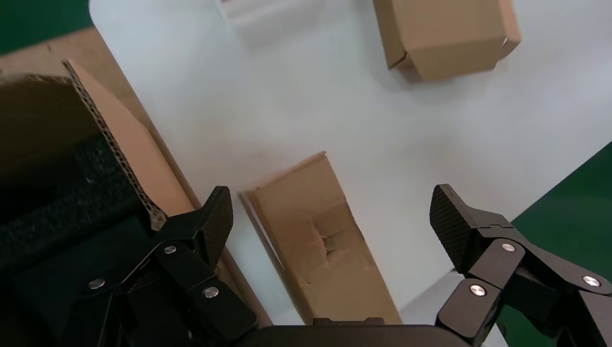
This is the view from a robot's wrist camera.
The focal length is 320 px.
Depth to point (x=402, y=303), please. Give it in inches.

18.1 in

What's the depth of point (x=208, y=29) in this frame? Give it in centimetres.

42.0 cm

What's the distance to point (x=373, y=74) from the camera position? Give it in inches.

18.6 in

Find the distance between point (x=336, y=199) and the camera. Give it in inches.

7.8 in

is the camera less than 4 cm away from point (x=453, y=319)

No

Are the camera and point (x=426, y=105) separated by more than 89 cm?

No

